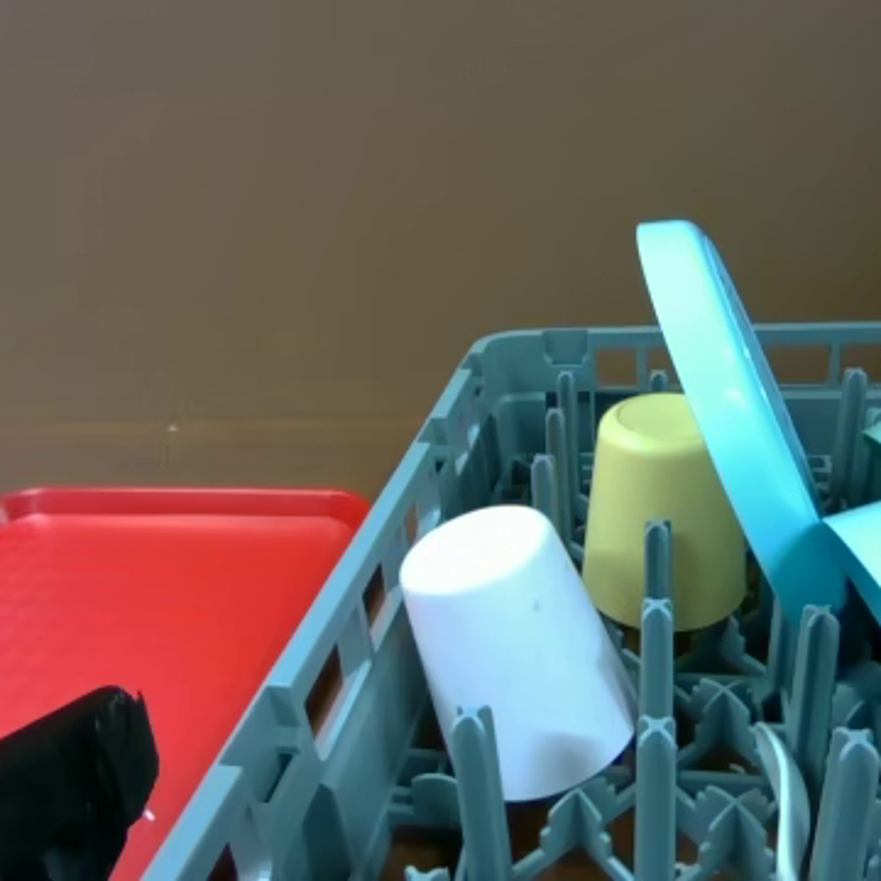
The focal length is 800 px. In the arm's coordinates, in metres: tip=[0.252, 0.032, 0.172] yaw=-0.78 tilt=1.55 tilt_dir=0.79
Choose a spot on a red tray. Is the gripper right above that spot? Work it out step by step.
Red tray: pixel (77, 588)
Where the gripper would land: below the picture
Error right in the picture ≈ -0.271 m
Error up in the picture ≈ 0.301 m
Picture right, in the arm's axes = (cos(yaw), sin(yaw)) = (cos(-0.78), sin(-0.78)) = (0.711, -0.703)
Picture up, in the arm's axes = (-sin(yaw), cos(yaw)) = (0.703, 0.711)
Move = error right × picture right + error up × picture up = -0.271 × (0.711, -0.703) + 0.301 × (0.703, 0.711) = (0.019, 0.405) m
New position = tip + move = (0.252, 0.032) + (0.019, 0.405) = (0.271, 0.437) m
Distance to move = √(0.019² + 0.405²) = 0.405 m
Lined up (within 0.02 m)? 0.405 ≥ 0.02, so no
